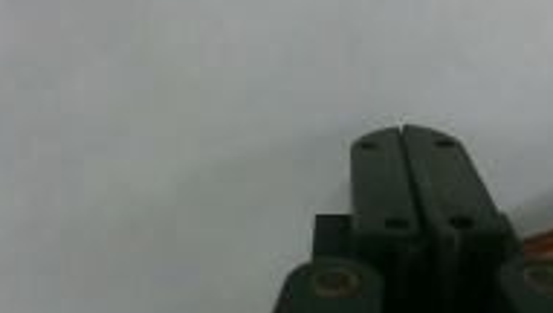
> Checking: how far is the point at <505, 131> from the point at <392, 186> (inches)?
1.4 inches
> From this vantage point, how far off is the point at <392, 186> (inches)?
3.2 inches
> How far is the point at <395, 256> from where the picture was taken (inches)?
2.9 inches
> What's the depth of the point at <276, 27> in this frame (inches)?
4.4 inches
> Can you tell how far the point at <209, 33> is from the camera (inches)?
4.4 inches
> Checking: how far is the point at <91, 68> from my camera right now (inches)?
4.5 inches
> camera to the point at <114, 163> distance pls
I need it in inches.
4.5 inches
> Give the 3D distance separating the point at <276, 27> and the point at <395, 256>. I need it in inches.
2.1 inches
